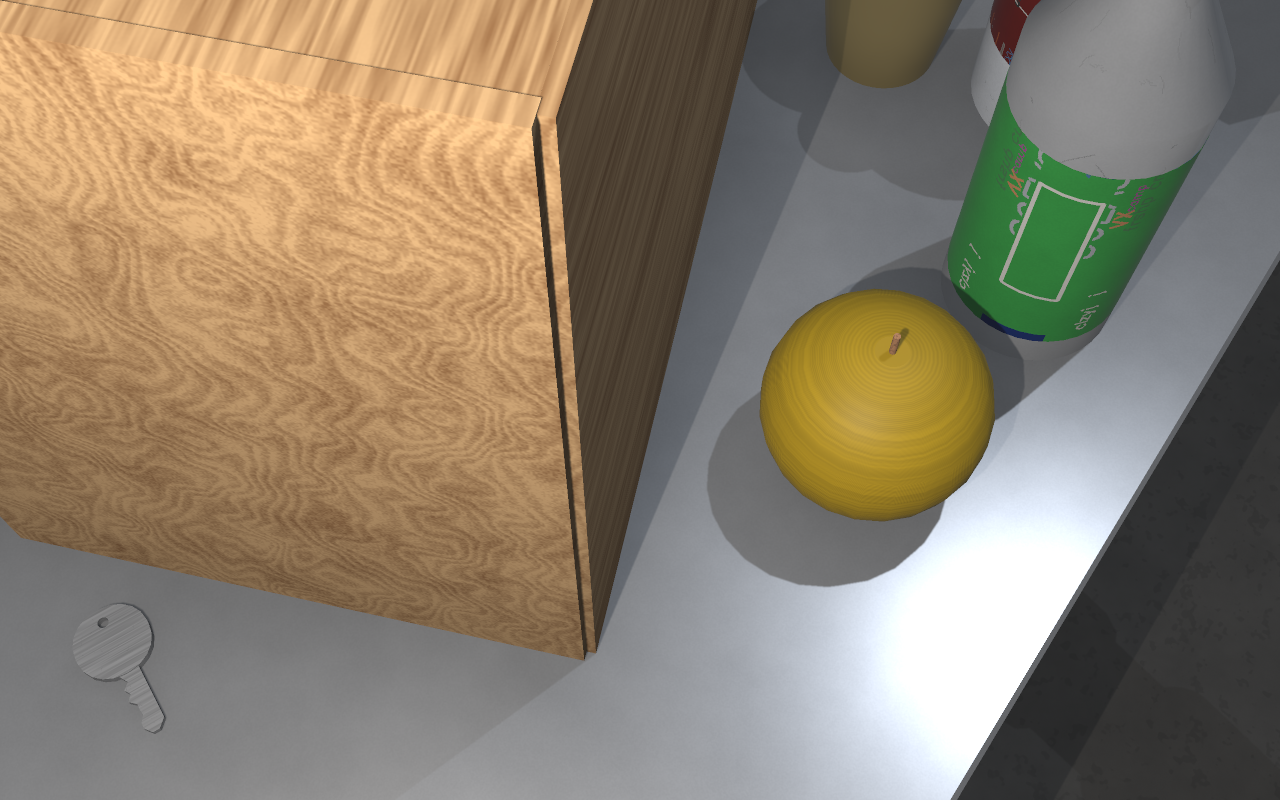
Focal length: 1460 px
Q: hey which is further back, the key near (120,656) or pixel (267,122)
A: key near (120,656)
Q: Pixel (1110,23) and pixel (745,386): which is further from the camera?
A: pixel (745,386)
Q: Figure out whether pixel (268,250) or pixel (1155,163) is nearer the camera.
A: pixel (268,250)
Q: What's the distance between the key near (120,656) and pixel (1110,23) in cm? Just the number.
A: 39.5
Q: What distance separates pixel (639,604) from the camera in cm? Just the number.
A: 53.4
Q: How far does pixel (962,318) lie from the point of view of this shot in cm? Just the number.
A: 58.4
